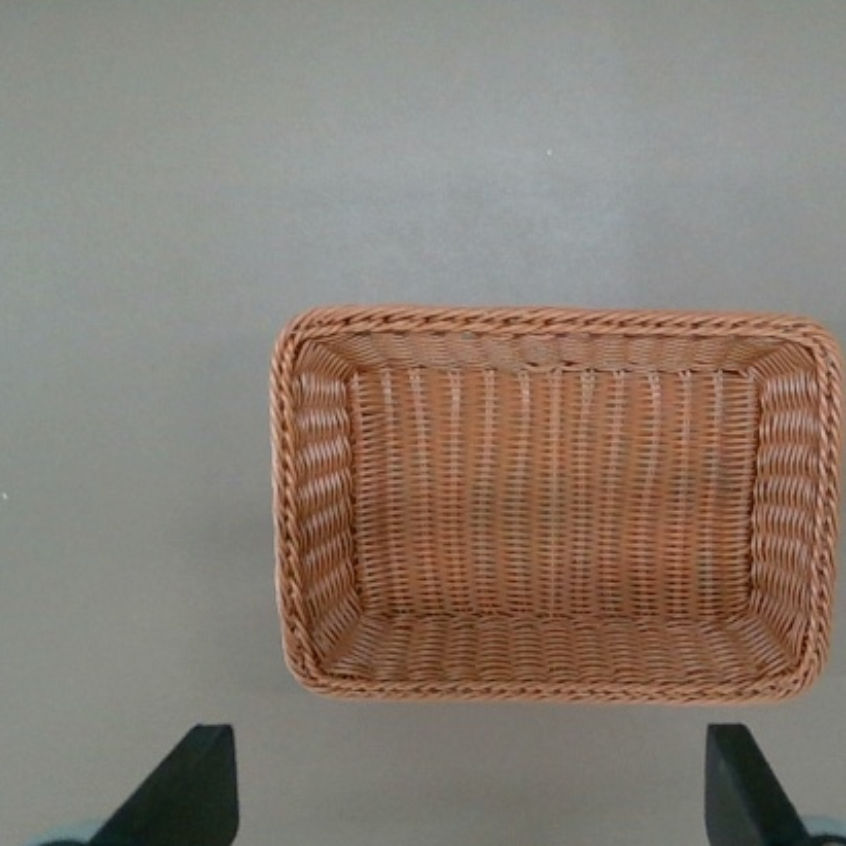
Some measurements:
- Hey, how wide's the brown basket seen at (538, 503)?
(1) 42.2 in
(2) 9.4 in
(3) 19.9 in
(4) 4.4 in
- 2
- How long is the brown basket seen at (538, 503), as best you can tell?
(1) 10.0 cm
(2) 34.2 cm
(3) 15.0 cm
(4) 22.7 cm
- 2
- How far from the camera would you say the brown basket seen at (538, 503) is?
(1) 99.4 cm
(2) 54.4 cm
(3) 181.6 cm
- 2
